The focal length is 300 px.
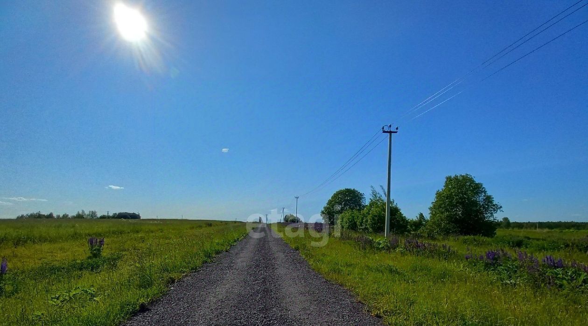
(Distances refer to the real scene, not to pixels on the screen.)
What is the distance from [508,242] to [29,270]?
33139 mm

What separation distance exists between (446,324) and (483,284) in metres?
3.91

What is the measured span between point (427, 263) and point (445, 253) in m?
2.95

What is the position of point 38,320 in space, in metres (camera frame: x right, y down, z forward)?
(-5.02, 3.10, 5.81)

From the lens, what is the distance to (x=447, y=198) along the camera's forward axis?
127ft

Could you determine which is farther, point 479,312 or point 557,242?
point 557,242

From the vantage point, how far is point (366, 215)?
3347cm

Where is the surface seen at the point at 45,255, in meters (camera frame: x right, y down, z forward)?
(-17.75, 6.63, 21.14)

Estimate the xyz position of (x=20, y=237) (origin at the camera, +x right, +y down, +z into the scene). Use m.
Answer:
(-27.52, 7.52, 29.81)

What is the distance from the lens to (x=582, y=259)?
17000 millimetres

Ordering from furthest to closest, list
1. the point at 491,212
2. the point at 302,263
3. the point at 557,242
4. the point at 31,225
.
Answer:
the point at 31,225, the point at 491,212, the point at 557,242, the point at 302,263

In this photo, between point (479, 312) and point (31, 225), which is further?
point (31, 225)

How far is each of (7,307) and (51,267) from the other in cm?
918

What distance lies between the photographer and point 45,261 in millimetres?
18062

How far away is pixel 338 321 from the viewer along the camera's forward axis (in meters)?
5.67

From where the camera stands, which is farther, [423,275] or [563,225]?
[563,225]

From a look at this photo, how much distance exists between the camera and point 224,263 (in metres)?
12.8

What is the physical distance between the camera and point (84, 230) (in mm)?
40781

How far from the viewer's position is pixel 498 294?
6.99m

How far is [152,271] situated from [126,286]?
175 centimetres

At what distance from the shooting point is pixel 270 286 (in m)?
8.50

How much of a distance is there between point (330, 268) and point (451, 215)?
32.7m

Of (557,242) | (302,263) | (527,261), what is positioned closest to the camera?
(527,261)
